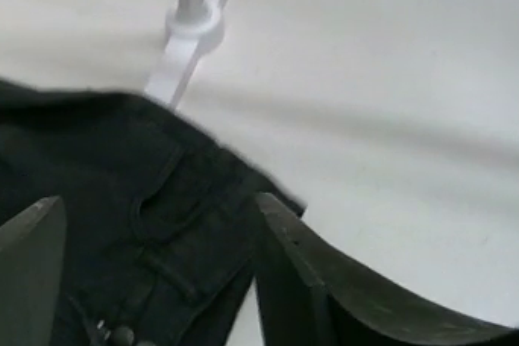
Compute the distance along the gripper's forward axis from the finger tips to the trousers at column 144, row 204.
For the fingertips to be even with the trousers at column 144, row 204, the arm must advance 18.0 cm.
Estimate the left/right move needed to align the gripper with the trousers at column 144, row 204.
To line the gripper up with the trousers at column 144, row 204, it needs to move 2.0 cm to the left.
